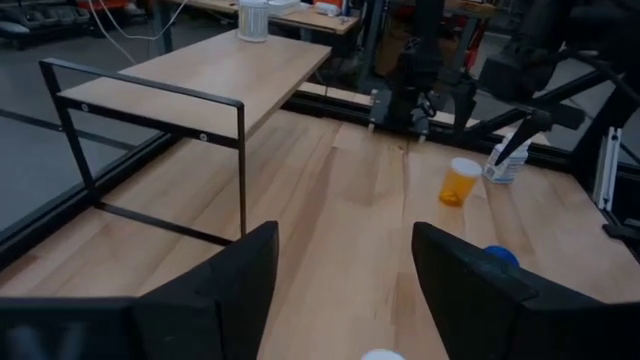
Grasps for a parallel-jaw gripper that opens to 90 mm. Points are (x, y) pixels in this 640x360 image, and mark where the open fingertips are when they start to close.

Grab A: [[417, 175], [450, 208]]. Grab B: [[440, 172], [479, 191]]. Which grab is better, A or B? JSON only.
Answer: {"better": "B", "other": "misses"}

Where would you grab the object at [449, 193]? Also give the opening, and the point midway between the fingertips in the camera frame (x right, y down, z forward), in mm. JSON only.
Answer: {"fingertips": [[438, 174], [480, 191]], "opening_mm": 65, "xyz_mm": [210, 0, 496]}

